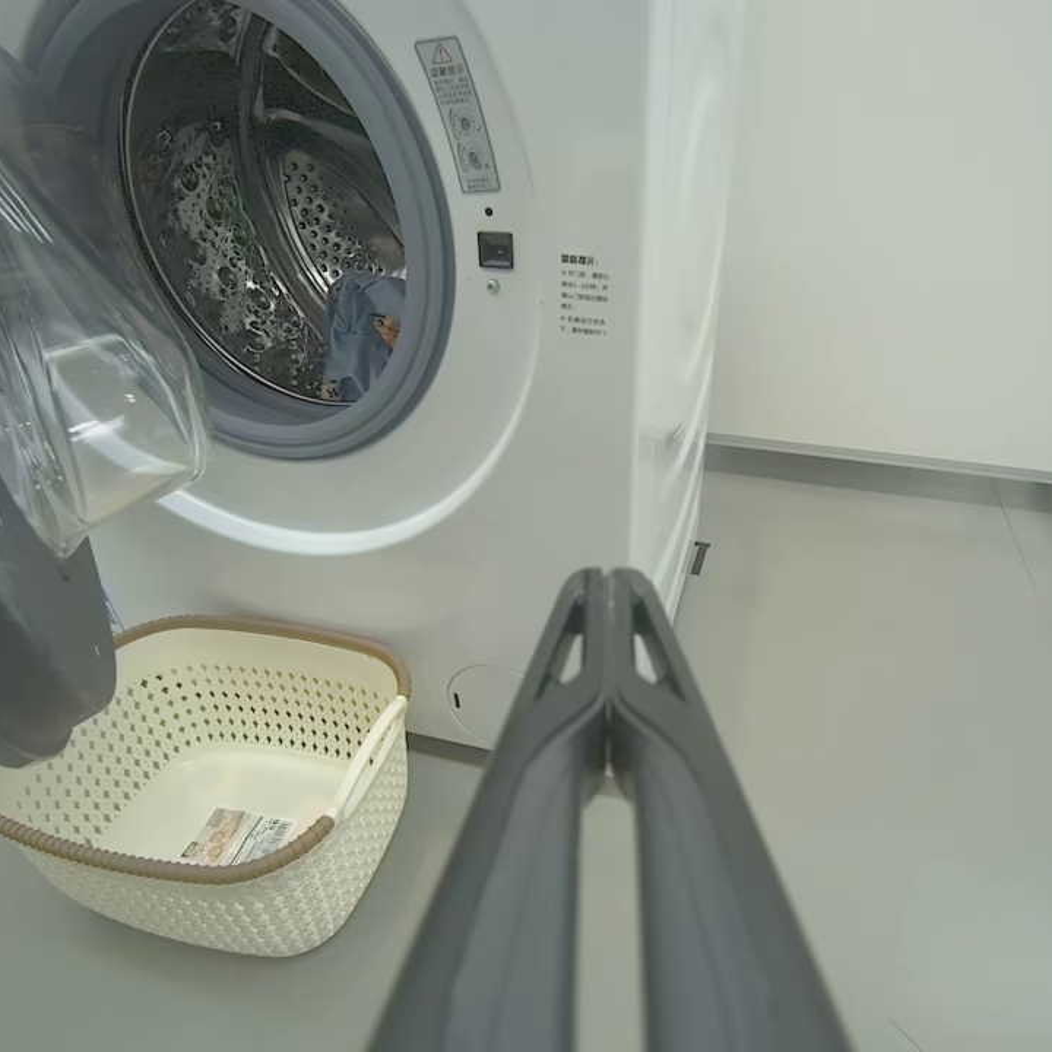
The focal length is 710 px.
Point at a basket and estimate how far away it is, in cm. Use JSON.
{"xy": [246, 728], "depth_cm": 68.4}
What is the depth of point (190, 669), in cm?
65.6
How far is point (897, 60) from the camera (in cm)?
82.0
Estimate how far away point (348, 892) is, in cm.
53.4
